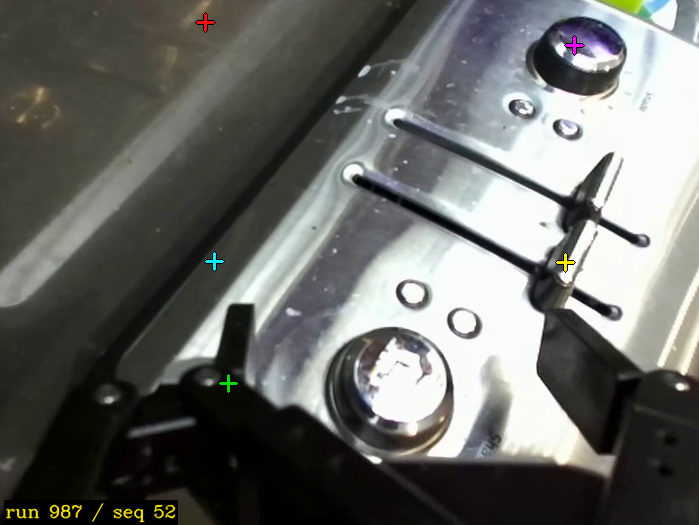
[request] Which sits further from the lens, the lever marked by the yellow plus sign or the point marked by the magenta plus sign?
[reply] The more distant is the point marked by the magenta plus sign.
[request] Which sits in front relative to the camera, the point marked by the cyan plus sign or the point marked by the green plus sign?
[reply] It's the point marked by the green plus sign.
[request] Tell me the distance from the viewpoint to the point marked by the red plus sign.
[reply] About 0.186 meters from the camera.
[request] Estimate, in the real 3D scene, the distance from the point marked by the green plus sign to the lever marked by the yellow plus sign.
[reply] Best guess: 0.127 meters.
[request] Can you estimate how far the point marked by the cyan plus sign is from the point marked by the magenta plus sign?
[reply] About 0.176 meters apart.
